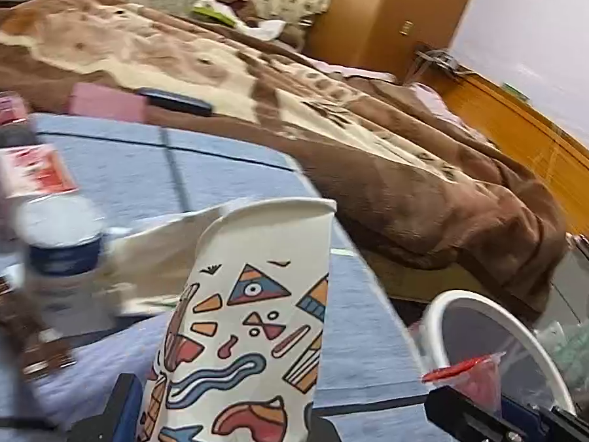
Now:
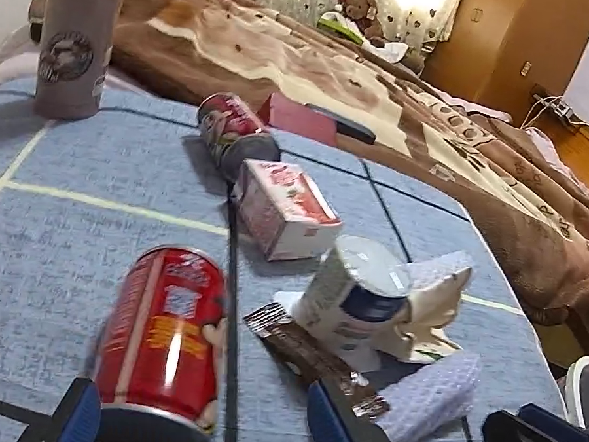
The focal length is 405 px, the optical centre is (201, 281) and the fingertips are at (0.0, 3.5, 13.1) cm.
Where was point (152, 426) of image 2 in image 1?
out of view
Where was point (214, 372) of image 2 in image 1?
out of view
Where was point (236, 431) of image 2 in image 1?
out of view
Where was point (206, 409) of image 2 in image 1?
out of view
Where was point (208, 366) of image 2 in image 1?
out of view
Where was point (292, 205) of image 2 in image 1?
[27, 182]
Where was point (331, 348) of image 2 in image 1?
[36, 309]
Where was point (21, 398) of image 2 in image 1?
out of view
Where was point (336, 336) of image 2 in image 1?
[37, 297]
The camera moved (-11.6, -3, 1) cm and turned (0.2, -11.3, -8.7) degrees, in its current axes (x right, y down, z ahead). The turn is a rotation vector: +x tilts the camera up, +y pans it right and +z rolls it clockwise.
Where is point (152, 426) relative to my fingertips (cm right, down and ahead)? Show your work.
Match in image 1: out of view, so can't triangulate
Estimated depth ≈ 12.9 cm
Right of the camera ≈ -1.7 cm
Down from the camera ≈ 4.9 cm
Offset = (right, down, depth) − fingertips = (-1.7, 4.9, 12.9) − (0.0, 3.5, 13.1) = (-1.7, 1.4, -0.2) cm
Between the fingers? maybe
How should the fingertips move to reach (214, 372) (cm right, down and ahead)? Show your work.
Match in image 1: out of view, so can't triangulate
Estimated depth ≈ 14.9 cm
Right of the camera = (x − centre x) × depth ÷ focal length = (214 − 201) × 14.9 ÷ 405 = 0.5 cm
Down from the camera = (y − centre y) × depth ÷ focal length = (372 − 281) × 14.9 ÷ 405 = 3.3 cm
Offset = (right, down, depth) − fingertips = (0.5, 3.3, 14.9) − (0.0, 3.5, 13.1) = (0.5, -0.2, 1.8) cm
Between the fingers? no
